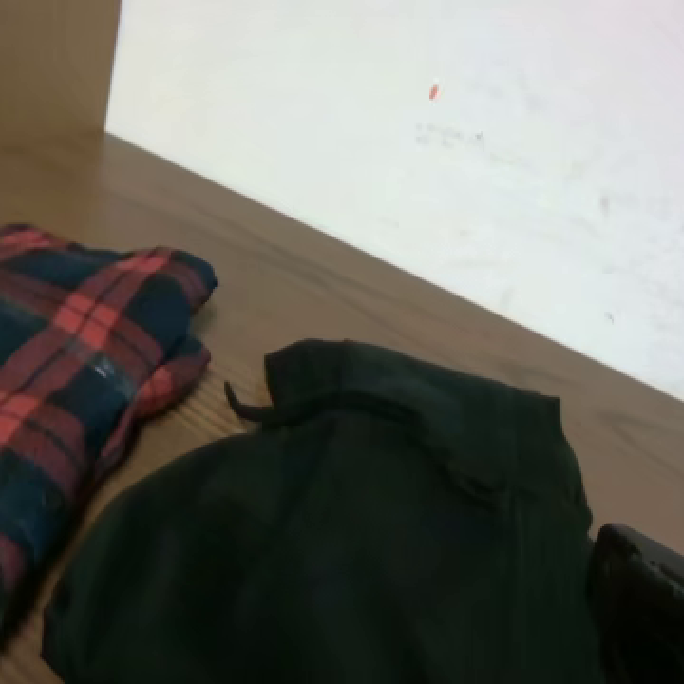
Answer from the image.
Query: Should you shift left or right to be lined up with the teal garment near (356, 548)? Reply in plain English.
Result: Hmm, right.
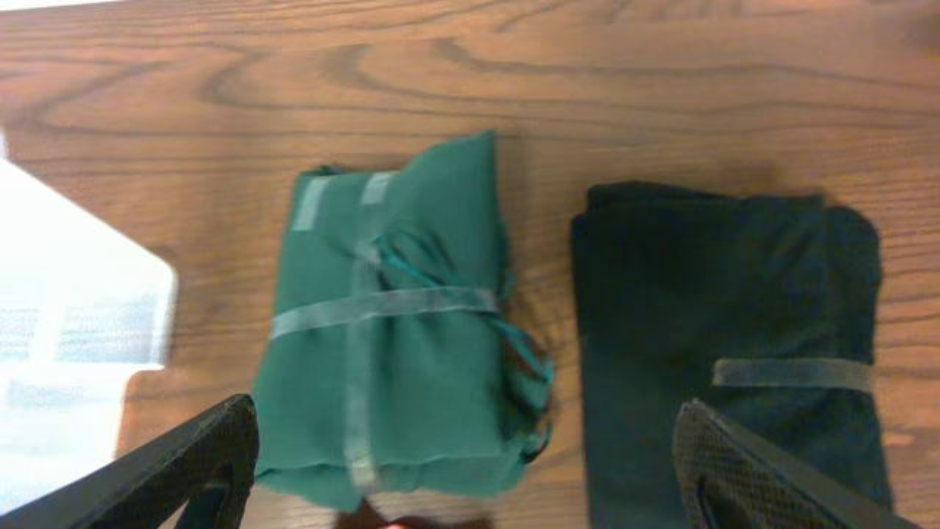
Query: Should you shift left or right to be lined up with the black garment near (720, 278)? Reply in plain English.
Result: Hmm, right.
